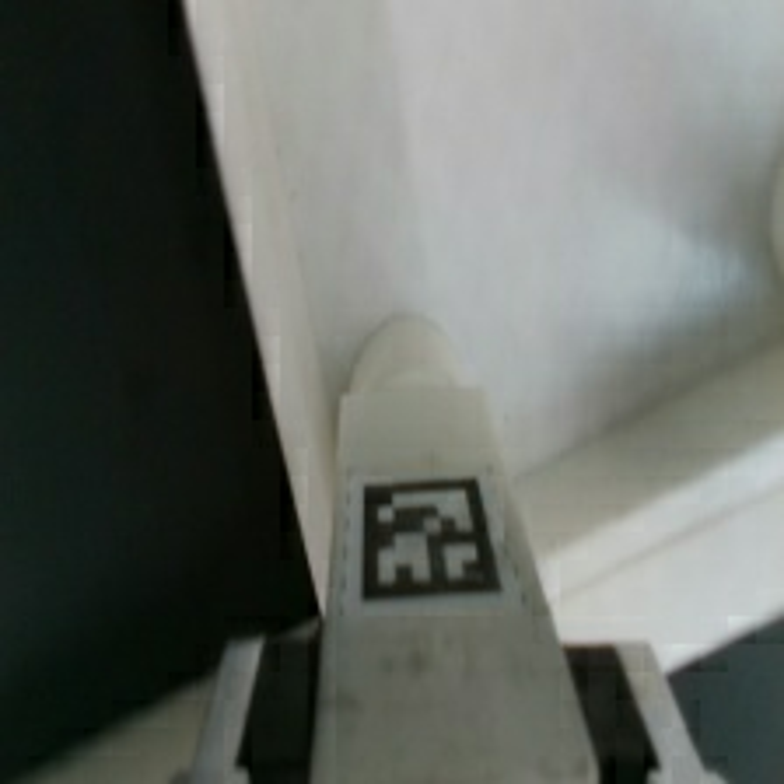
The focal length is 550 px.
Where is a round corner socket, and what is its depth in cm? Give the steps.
Pixel: (407, 348)
Edge pixels: (362, 355), (449, 348)
Apparent span = sqrt((449 - 362)^2 + (355 - 348)^2) = 87 px
True span ≈ 2.2 cm
Depth = focal length * true span / apparent span = 550 * 2.2 / 87 = 13.9 cm
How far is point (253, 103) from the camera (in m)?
0.127
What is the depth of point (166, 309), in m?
0.140
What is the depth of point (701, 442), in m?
0.130
